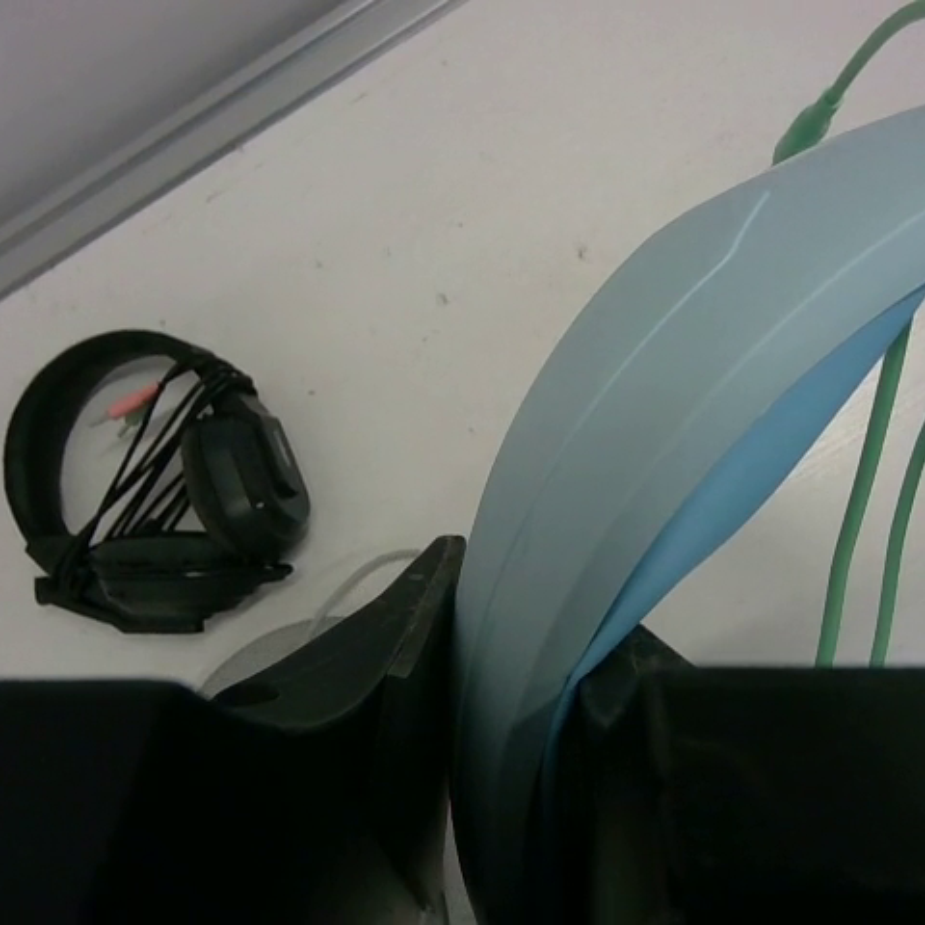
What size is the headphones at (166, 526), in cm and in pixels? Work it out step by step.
Physical size ≈ 17.9 cm
Edge pixels: (110, 334), (197, 631)
Size in the image = √((197 - 110)² + (631 - 334)²) = 309 px
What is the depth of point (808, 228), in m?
0.074
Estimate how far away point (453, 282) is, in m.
0.460
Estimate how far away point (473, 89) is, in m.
0.470
